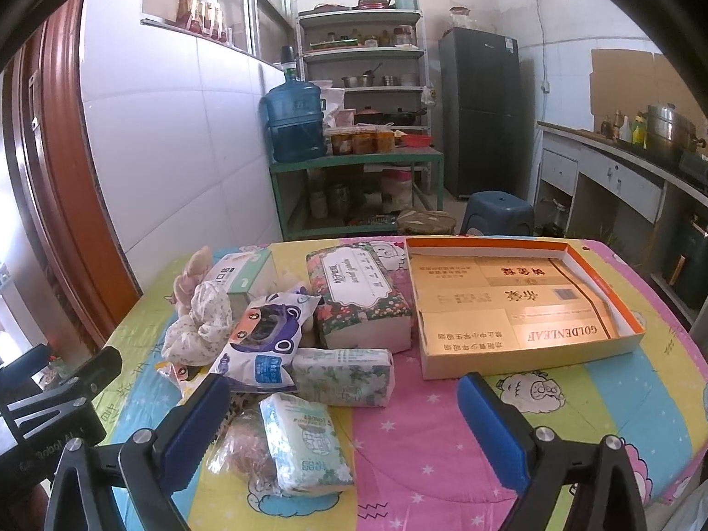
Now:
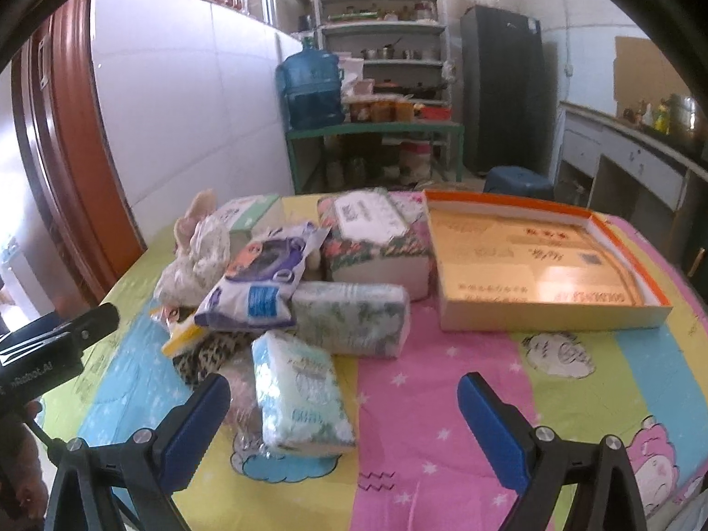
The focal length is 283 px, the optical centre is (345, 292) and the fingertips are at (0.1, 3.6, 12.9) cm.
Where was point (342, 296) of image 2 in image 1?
[335, 361]
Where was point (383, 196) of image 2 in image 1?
[368, 252]
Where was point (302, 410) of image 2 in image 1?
[310, 461]
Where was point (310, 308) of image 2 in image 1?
[309, 372]
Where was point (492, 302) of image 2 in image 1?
[468, 352]
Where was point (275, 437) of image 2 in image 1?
[289, 483]
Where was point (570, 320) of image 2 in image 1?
[542, 360]
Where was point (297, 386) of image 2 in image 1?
[304, 441]
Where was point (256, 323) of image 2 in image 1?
[264, 388]
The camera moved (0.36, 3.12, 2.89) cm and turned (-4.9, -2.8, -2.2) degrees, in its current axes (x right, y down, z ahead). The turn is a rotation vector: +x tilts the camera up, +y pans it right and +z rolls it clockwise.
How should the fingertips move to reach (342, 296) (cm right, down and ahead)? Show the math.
Match in image 1: (335, 361)
Lens distortion: small
With the camera's turn undone = (335, 361) rotated by (4.9, 2.8, 2.2) degrees = (347, 336)
Shift in y = 336 - 296 = 40 px
Pixels from centre = 336 - 292 = 44 px
Depth = (focal length * move down - pixels from centre * move ahead) / shift = (283 * 3.12 - 44 * 2.89) / 40 = (882.96 - 127.16) / 40 = 755.8 / 40 = 18.9 cm
Right of the camera = (x - centre x) * depth / focal length = (342 - 345) * 18.9 / 283 = -0.2 cm
Down from the camera = (y - centre y) * depth / focal length = (296 - 292) * 18.9 / 283 = 0.3 cm
From the fingertips = (right, down, depth) - fingertips = (-0.2, 0.3, 18.9) - (0.1, 3.6, 12.9) = (-0.3, -3.3, 6.0) cm
Between the fingers? no
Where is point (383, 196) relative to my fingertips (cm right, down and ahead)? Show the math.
Match in image 1: (368, 252)
Lens distortion: too large to triangulate
Depth: about 30.1 cm
Right of the camera: about 4.3 cm
Down from the camera: about -10.7 cm
From the fingertips = (right, down, depth) - fingertips = (4.3, -10.7, 30.1) - (0.1, 3.6, 12.9) = (4.2, -14.3, 17.2) cm
Between the fingers? no
